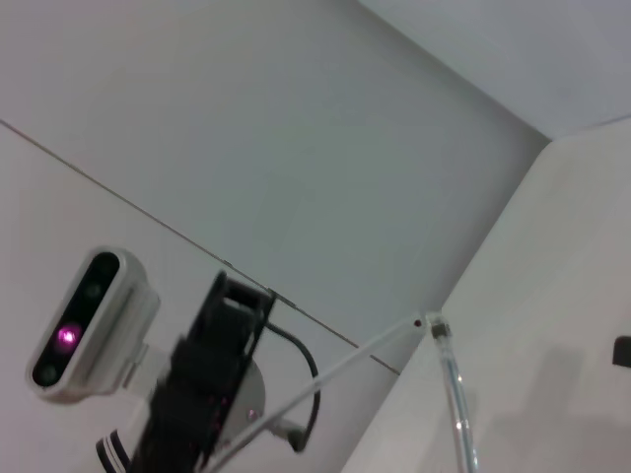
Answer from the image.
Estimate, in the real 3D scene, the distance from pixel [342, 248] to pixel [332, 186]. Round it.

0.08 meters

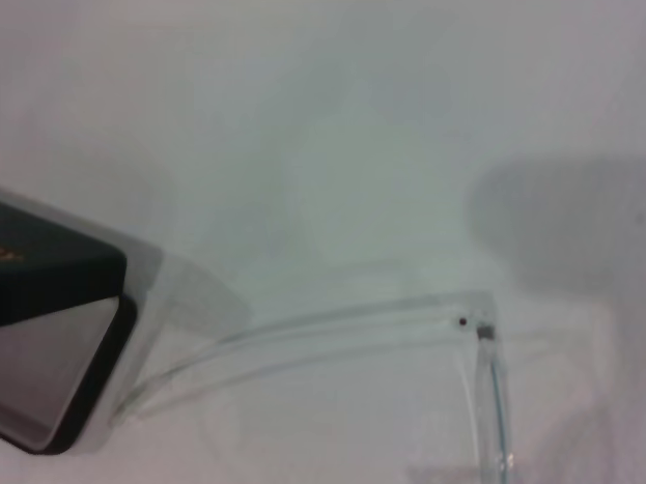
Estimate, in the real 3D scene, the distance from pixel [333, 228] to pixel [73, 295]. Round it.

0.10 meters

